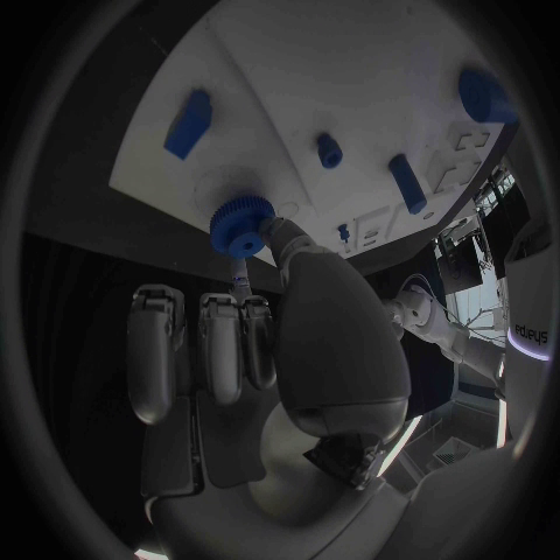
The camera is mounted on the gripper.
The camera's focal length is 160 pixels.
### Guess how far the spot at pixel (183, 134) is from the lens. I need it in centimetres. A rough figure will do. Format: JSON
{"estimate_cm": 5}

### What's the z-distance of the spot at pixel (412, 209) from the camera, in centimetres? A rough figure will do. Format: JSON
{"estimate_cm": 9}

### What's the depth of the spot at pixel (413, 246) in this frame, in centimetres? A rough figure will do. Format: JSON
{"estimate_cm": 39}

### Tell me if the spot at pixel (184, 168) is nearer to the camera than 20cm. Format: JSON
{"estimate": true}

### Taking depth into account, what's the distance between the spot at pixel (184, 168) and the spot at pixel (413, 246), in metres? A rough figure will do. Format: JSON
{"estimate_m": 0.59}

